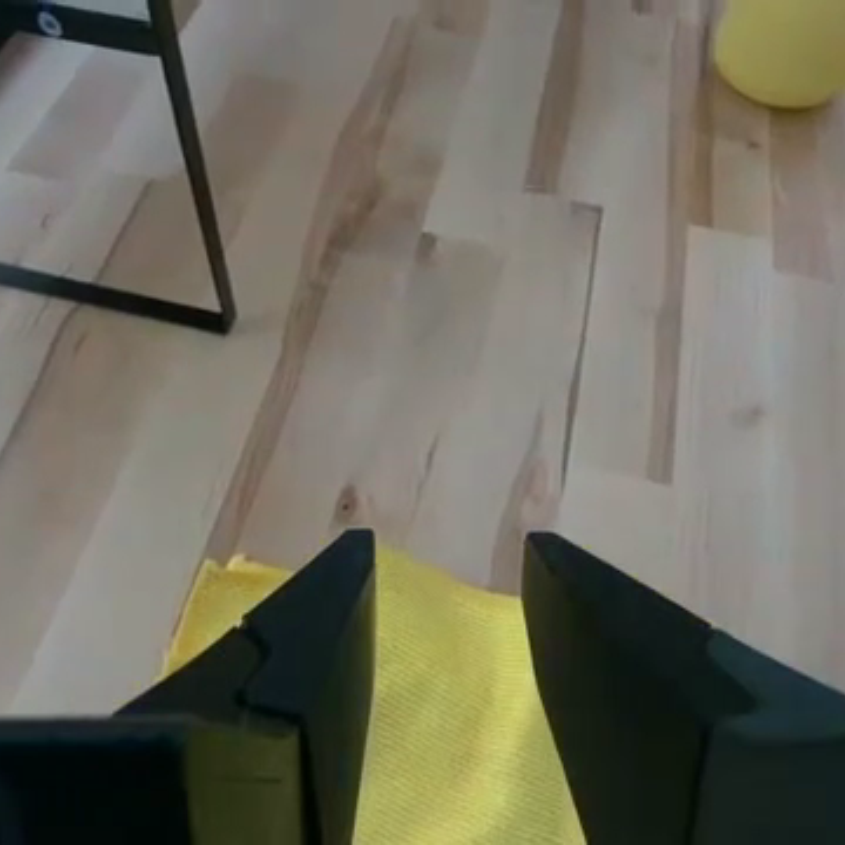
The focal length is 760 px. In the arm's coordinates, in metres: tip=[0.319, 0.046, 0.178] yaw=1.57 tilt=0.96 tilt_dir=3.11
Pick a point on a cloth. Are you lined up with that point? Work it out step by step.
Cloth: at (461, 785)
Where the gripper would land if it went straight down: (394, 781)
Offset right in the picture ~ 0.021 m
Offset up in the picture ~ -0.001 m
Picture right, in the arm's axes = (cos(yaw), sin(yaw)) = (cos(1.57), sin(1.57)) = (0.001, 1.000)
Picture up, in the arm's axes = (-sin(yaw), cos(yaw)) = (-1.000, 0.001)
Move = offset right * picture right + offset up * picture up = 0.021 * (0.001, 1.000) + (-0.001) * (-1.000, 0.001) = (0.001, 0.021) m
New position = tip + move = (0.319, 0.046) + (0.001, 0.021) = (0.320, 0.067) m
Length of the move = sqrt(0.001**2 + 0.021**2) = 0.021 m
Lined up (within 0.02 m)? 0.021 >= 0.02, so no
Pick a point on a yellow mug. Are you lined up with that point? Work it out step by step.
Yellow mug: at (794, 45)
Where the gripper would land if it went straight down: (394, 781)
Offset right in the picture ~ 0.222 m
Offset up in the picture ~ 0.363 m
Picture right, in the arm's axes = (cos(yaw), sin(yaw)) = (cos(1.57), sin(1.57)) = (0.001, 1.000)
Picture up, in the arm's axes = (-sin(yaw), cos(yaw)) = (-1.000, 0.001)
Move = offset right * picture right + offset up * picture up = 0.222 * (0.001, 1.000) + 0.363 * (-1.000, 0.001) = (-0.363, 0.222) m
New position = tip + move = (0.319, 0.046) + (-0.363, 0.222) = (-0.044, 0.268) m
Length of the move = sqrt((-0.363)**2 + 0.222**2) = 0.426 m
Lined up (within 0.02 m)? 0.426 >= 0.02, so no
